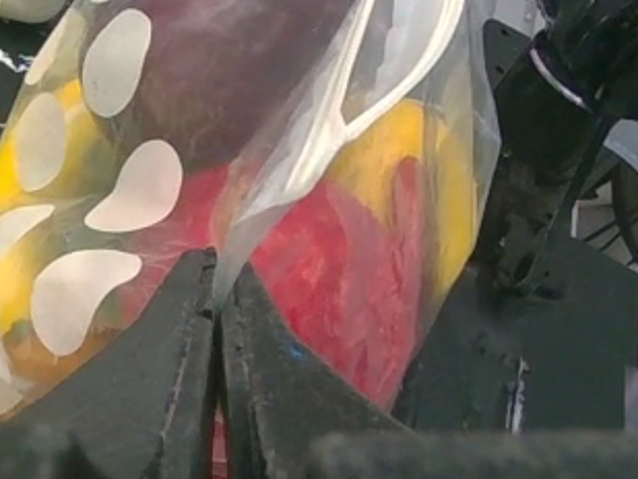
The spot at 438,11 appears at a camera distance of 16.4 cm.
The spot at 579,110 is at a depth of 44.1 cm.
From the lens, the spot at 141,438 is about 7.6 cm away.
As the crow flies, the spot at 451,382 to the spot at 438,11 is 26.8 cm.
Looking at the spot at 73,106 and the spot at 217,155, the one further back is the spot at 73,106.
